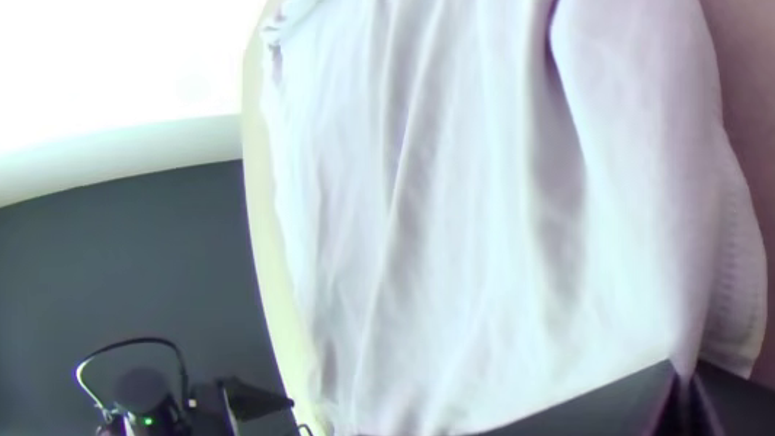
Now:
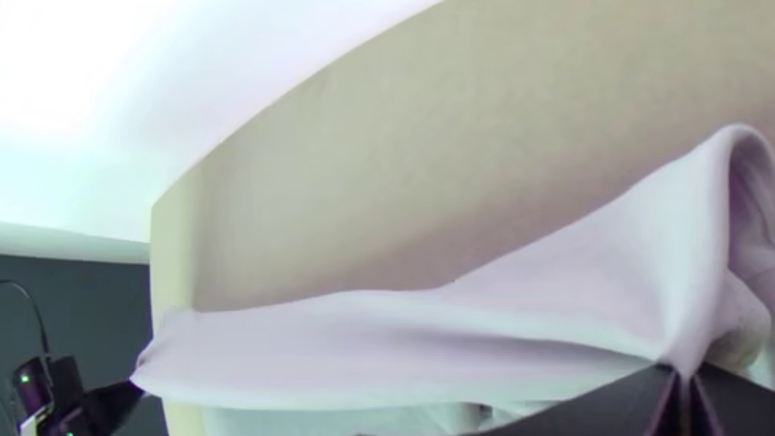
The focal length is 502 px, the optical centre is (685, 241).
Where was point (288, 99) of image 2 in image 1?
out of view
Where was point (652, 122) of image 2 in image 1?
out of view
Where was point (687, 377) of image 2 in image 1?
on the gripper
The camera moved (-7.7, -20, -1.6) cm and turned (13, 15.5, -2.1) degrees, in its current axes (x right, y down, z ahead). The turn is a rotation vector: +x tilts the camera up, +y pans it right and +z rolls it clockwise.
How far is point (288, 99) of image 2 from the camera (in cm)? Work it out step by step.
In image 1: out of view, so can't triangulate
Depth by eye ≈ 28.6 cm
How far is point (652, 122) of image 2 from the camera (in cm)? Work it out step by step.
In image 1: out of view, so can't triangulate
Depth by eye ≈ 20.0 cm
